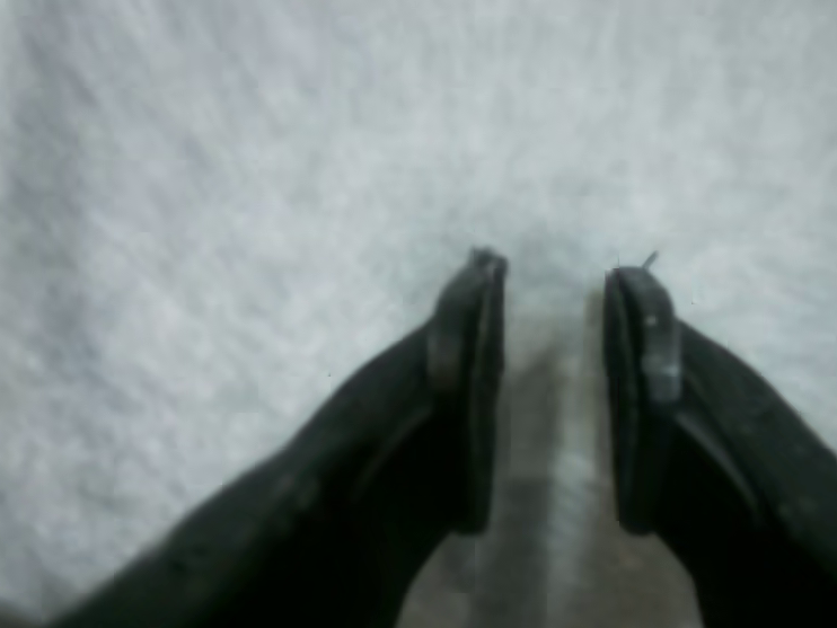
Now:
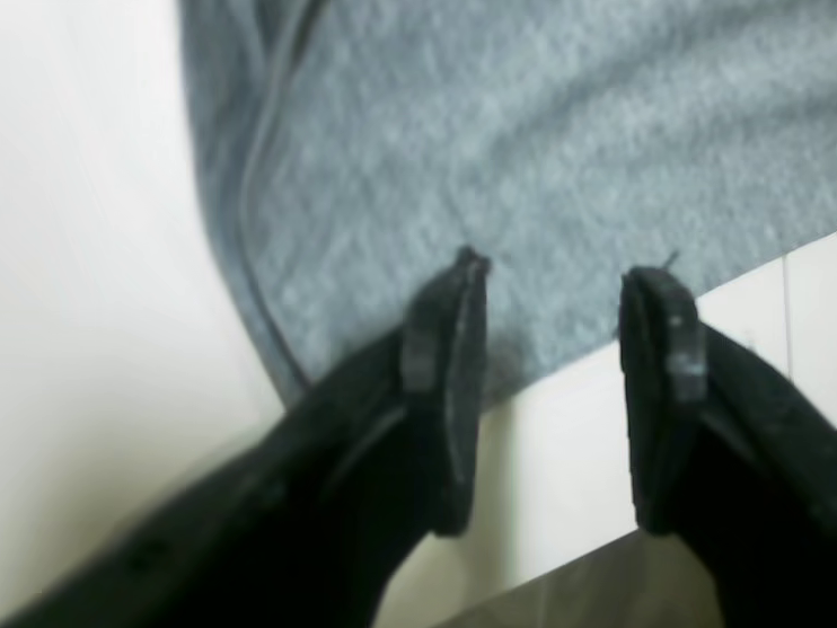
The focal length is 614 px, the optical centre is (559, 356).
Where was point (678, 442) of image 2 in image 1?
on the gripper
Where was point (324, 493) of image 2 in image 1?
on the gripper
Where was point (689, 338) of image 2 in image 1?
on the gripper
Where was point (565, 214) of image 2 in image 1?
hidden
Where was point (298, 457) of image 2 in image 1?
on the gripper
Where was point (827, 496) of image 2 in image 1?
on the gripper
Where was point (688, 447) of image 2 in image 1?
on the gripper
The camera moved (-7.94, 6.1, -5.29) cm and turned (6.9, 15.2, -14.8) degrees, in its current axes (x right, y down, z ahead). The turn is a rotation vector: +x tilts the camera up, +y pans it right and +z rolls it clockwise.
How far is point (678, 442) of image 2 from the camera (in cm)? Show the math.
Same point in image 1: it moves with the camera, so can't triangulate
Depth by eye ≈ 8.1 cm
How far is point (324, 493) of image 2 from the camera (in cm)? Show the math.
Same point in image 1: it moves with the camera, so can't triangulate
Depth by eye ≈ 6.8 cm
